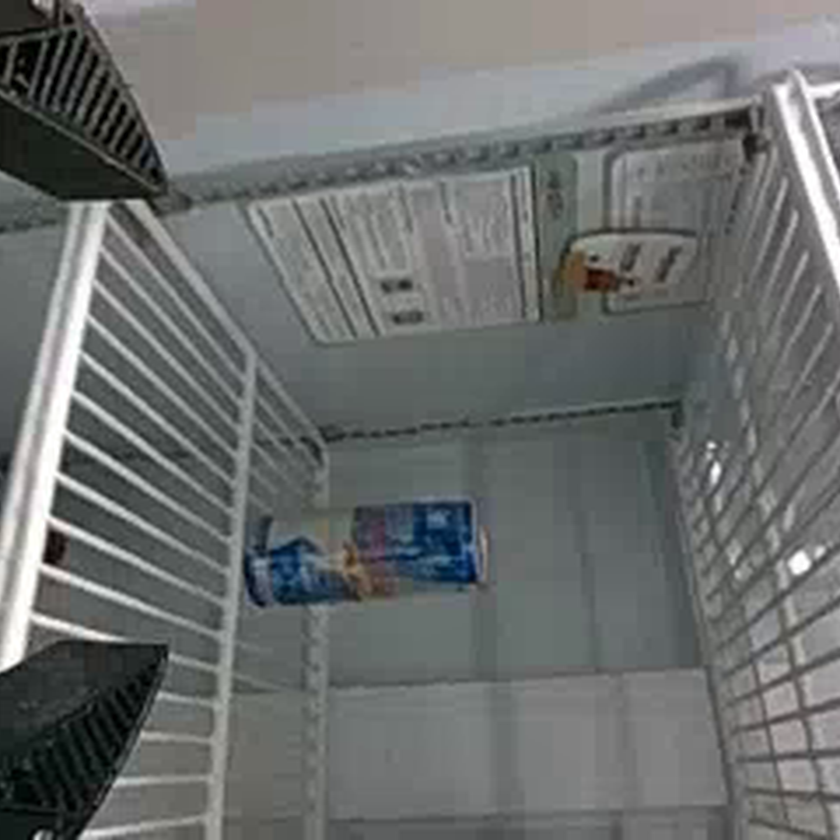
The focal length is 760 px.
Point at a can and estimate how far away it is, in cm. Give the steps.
Pixel: (376, 551)
Edge pixels: (248, 562), (485, 543)
Apparent span = √((485 - 248)² + (562 - 543)²) = 238 px
Physical span ≈ 13.1 cm
Depth = focal length · physical span / apparent span = 760 · 13.1 / 238 = 41.8 cm
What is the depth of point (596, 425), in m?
0.599
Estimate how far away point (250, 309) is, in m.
0.450
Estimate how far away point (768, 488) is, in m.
0.369
